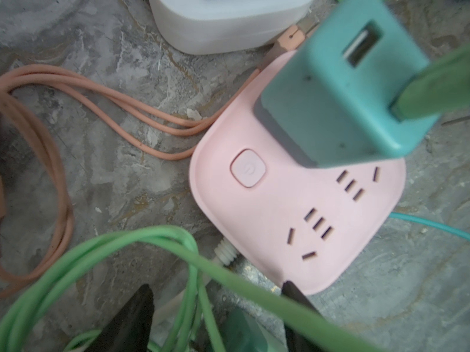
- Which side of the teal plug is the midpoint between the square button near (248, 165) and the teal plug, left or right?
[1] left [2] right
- [1] left
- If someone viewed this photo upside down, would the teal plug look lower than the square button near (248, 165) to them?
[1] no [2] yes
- [2] yes
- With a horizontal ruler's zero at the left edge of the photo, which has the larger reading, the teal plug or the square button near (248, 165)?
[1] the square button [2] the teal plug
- [2] the teal plug
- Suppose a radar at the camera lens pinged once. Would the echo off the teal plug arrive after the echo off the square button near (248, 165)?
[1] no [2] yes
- [1] no
